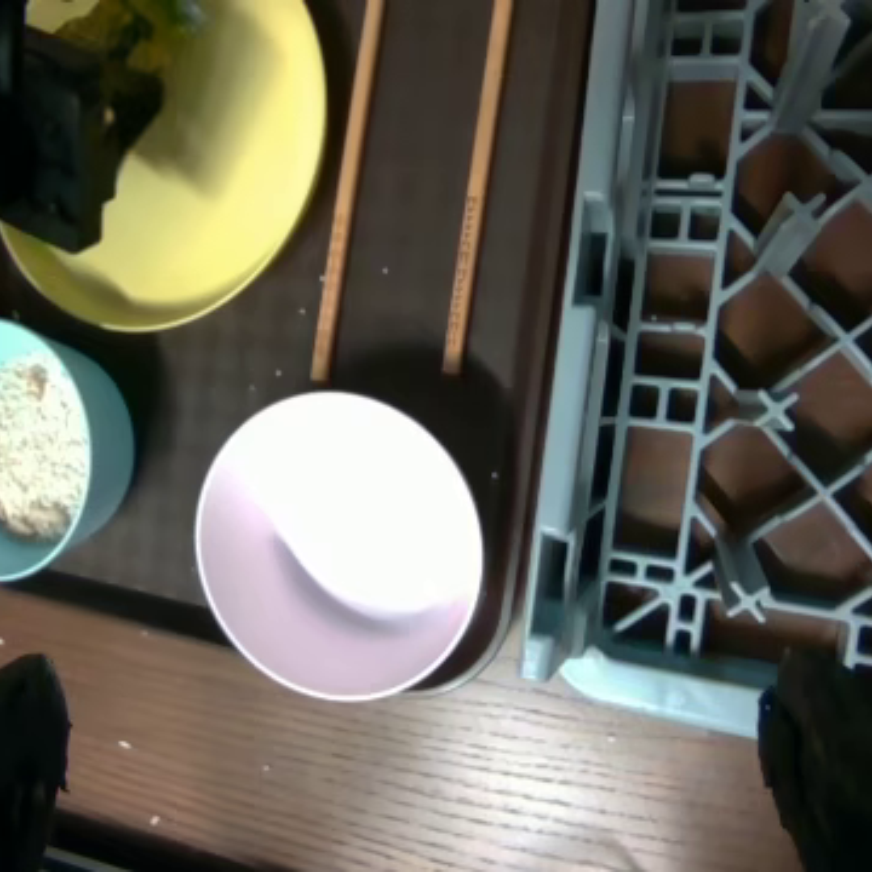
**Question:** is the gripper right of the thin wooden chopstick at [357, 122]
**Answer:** yes

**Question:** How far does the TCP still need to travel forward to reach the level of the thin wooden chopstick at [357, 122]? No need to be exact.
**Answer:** 29 centimeters

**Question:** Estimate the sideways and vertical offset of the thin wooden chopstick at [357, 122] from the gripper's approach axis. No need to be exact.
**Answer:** 2 centimeters left, 5 centimeters up

